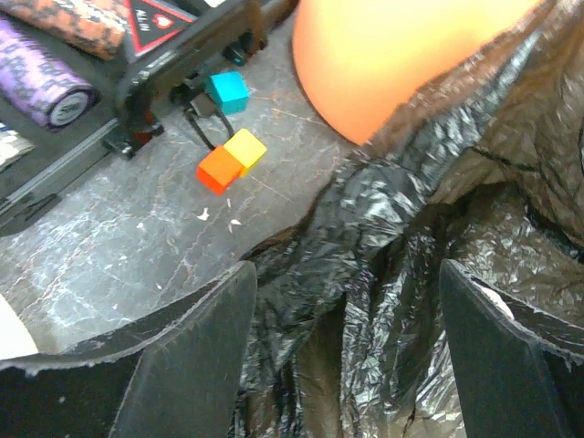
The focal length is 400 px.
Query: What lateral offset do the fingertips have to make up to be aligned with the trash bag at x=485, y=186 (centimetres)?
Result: In the left-right direction, the trash bag at x=485, y=186 is displaced from the claw by 8.7 cm right.
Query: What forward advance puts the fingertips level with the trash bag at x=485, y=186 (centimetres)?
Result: The gripper's remaining advance to be level with the trash bag at x=485, y=186 is 9.2 cm.
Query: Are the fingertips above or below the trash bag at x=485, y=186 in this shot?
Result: The fingertips appear below the trash bag at x=485, y=186 in the shot.
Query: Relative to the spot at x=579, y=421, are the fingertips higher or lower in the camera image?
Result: In the camera image, the fingertips appear higher than the spot at x=579, y=421.
